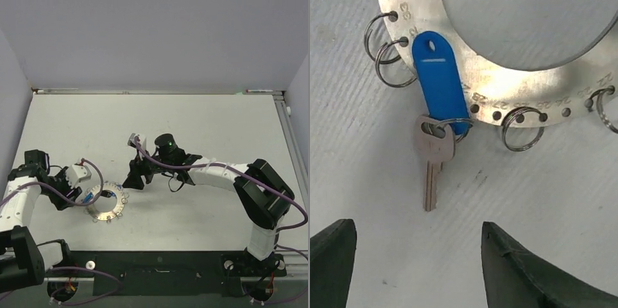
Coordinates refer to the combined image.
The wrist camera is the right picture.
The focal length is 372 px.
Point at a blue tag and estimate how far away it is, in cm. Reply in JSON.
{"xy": [439, 73], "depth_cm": 16.5}
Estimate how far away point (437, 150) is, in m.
0.185
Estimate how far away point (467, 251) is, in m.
0.215
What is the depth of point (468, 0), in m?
0.167
